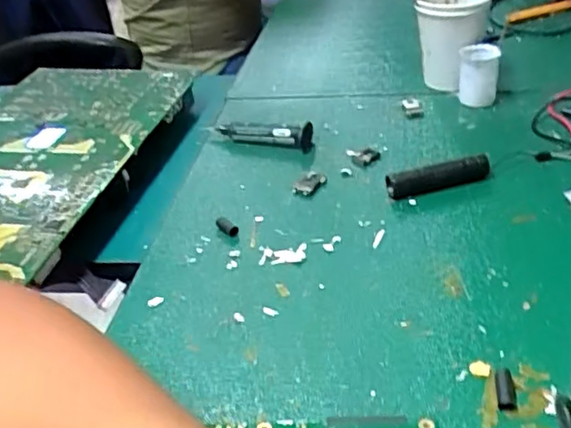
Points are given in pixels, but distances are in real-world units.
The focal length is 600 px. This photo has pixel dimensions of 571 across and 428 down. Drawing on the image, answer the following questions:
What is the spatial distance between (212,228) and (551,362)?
25.9cm

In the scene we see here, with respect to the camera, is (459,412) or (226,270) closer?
(459,412)

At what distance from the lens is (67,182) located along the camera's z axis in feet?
1.610

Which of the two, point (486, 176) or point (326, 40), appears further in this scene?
point (326, 40)

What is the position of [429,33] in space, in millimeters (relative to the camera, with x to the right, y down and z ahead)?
(146, -183, 605)

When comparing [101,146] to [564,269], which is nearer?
[564,269]

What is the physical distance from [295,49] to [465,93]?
0.280 m

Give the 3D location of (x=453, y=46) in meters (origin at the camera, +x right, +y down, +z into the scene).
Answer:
(0.171, -0.170, 0.604)

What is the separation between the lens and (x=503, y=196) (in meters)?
0.466

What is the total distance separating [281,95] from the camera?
657mm

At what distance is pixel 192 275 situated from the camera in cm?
43.7

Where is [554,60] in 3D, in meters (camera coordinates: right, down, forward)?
(0.306, -0.174, 0.671)

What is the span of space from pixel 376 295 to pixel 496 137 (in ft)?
0.739

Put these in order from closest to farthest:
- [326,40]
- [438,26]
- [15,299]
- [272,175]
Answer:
1. [15,299]
2. [272,175]
3. [438,26]
4. [326,40]

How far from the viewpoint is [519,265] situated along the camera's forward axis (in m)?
0.408

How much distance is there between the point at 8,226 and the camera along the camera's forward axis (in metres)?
0.449

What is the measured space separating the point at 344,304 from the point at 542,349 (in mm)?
122

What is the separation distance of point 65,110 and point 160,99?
0.311 ft

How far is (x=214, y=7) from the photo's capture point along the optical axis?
1.237m

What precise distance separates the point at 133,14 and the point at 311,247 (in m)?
0.988

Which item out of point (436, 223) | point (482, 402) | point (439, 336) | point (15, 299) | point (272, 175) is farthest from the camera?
point (272, 175)

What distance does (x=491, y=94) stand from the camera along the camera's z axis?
58.9 cm

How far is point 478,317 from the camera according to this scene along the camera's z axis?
1.210ft
